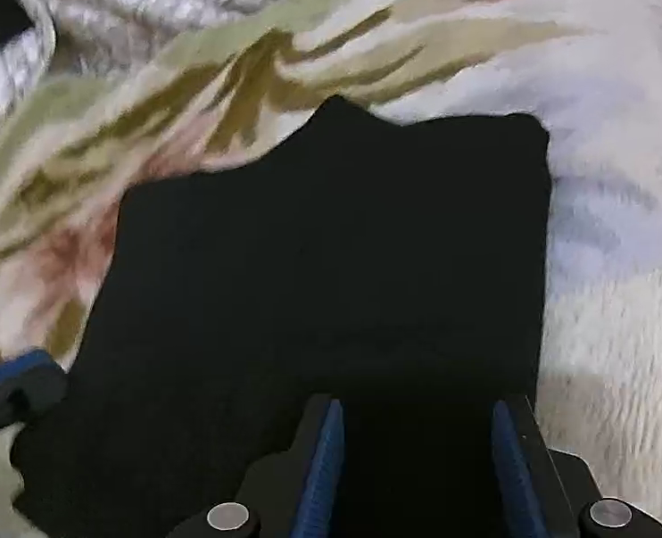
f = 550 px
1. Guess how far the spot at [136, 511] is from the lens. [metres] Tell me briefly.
About 0.157 m.
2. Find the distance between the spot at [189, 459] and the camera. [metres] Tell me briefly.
About 0.161 m.
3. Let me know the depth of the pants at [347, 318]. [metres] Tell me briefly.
Estimated at 0.170 m.
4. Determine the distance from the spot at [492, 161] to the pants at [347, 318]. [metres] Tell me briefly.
Straight line: 0.075 m.
